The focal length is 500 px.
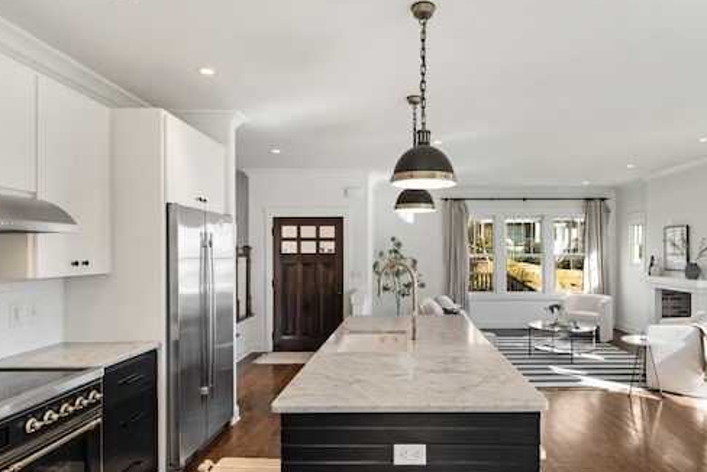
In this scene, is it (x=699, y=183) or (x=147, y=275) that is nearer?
(x=147, y=275)

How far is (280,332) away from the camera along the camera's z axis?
275 inches

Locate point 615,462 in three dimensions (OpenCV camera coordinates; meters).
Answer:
(1.77, 1.54, 3.16)

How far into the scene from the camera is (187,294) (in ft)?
10.8

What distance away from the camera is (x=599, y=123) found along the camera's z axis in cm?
446

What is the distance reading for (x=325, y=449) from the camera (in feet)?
5.83

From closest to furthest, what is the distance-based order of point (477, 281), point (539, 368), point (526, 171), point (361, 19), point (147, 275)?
point (361, 19) < point (147, 275) < point (539, 368) < point (526, 171) < point (477, 281)

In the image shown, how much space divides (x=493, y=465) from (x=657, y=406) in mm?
3492

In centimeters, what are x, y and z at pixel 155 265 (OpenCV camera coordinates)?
(-121, 19, 316)

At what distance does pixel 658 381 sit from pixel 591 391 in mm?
646

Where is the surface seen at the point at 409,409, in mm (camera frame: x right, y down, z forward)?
(195, 600, 1682)

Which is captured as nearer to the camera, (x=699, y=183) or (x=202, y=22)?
(x=202, y=22)

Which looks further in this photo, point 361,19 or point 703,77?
point 703,77

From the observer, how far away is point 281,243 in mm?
7015

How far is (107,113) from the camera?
3196 millimetres

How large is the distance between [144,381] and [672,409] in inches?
169

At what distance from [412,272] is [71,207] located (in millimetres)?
1881

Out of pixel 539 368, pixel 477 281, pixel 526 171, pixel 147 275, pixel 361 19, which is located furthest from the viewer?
pixel 477 281

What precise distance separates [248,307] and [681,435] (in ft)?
17.2

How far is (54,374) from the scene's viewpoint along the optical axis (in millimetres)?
2384

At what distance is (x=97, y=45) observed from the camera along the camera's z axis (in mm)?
2985

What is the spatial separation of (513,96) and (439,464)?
2.88 metres

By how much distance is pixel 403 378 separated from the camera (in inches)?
79.0
